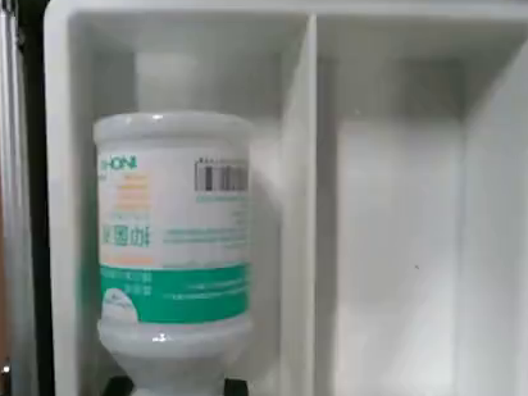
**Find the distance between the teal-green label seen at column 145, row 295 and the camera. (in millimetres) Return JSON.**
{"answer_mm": 125}

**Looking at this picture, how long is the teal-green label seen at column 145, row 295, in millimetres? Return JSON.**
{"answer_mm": 39}

